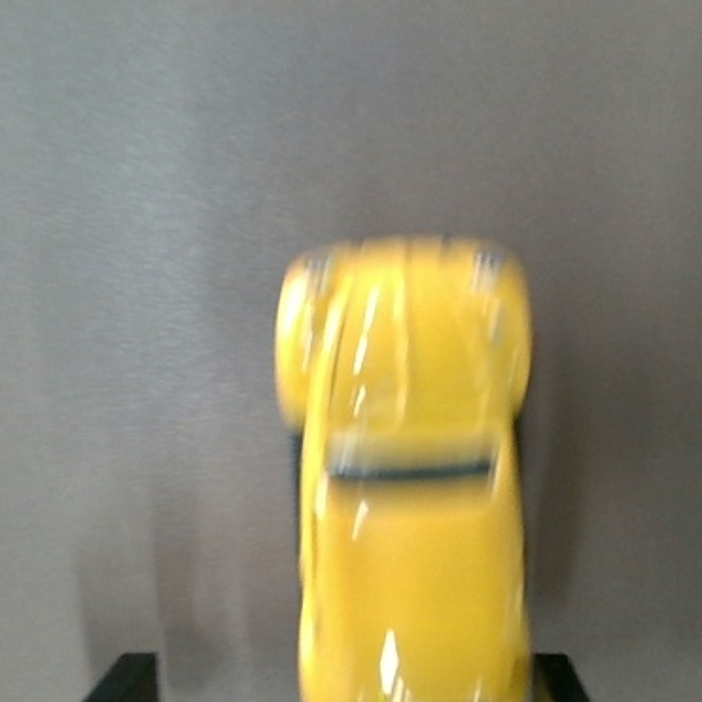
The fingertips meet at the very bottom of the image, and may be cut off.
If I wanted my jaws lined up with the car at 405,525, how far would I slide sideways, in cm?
Right 1.3 cm.
